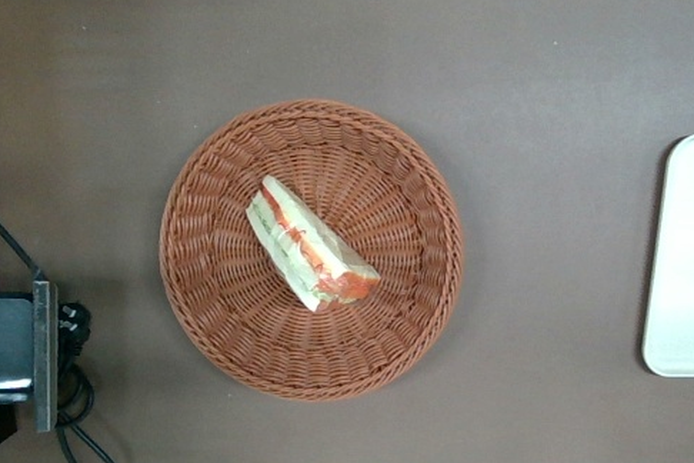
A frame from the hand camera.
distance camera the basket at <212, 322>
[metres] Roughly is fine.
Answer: 0.57 metres.
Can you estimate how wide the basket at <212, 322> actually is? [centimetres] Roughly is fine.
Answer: 29 centimetres.
